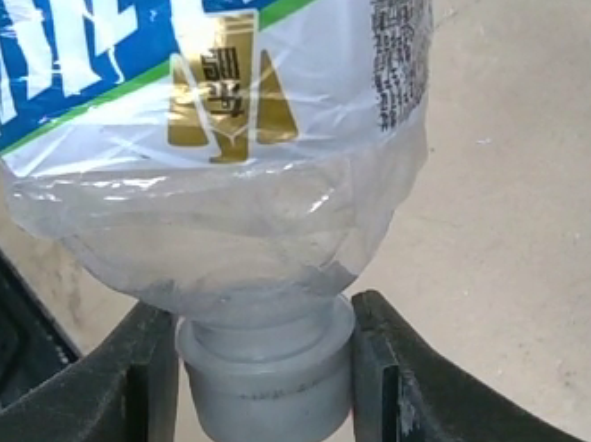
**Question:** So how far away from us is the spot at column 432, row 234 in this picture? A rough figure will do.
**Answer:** It's roughly 35 cm from the lens.

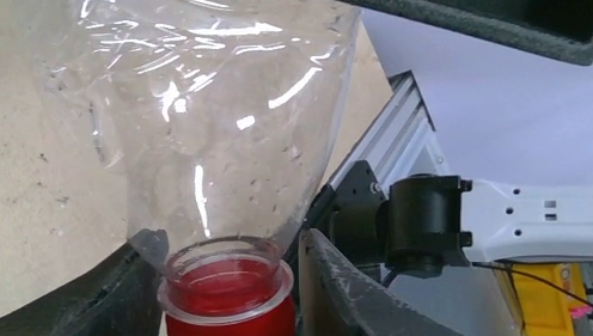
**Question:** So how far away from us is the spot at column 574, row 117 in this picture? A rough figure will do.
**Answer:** It's roughly 67 cm from the lens.

